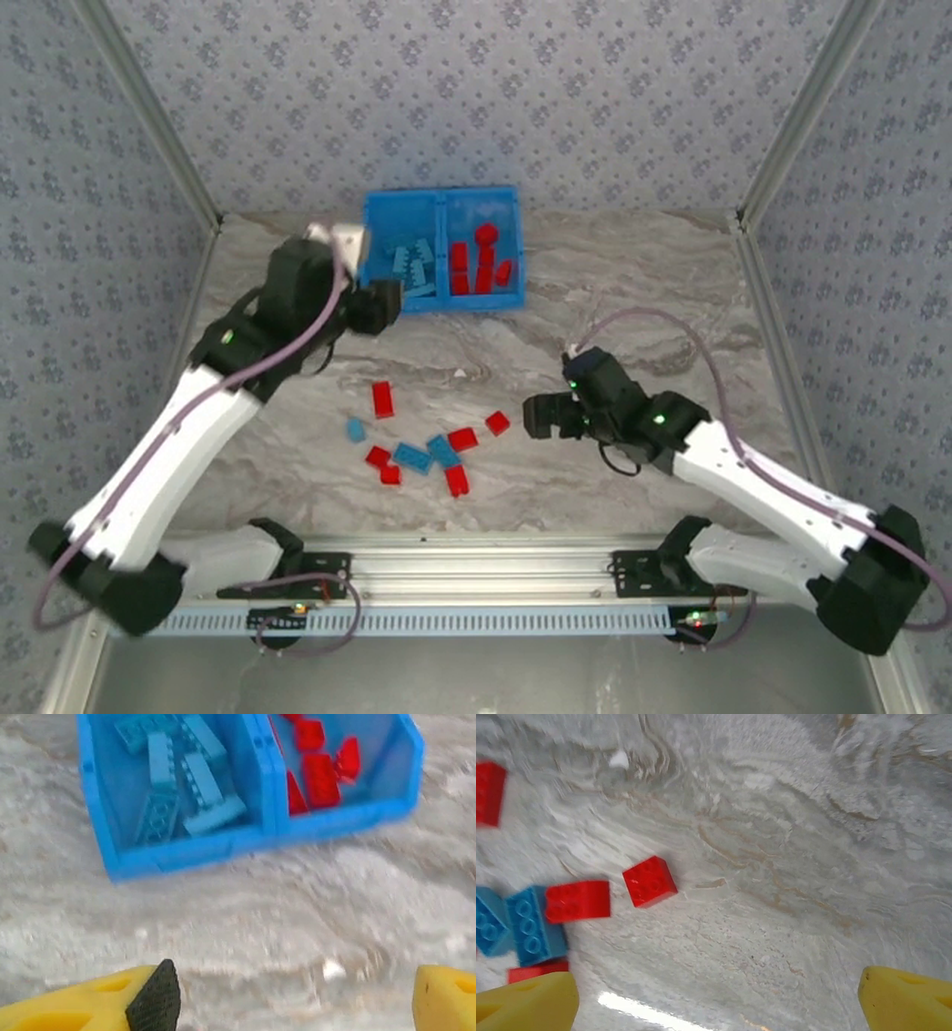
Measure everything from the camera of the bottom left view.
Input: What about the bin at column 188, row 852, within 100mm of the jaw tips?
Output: No
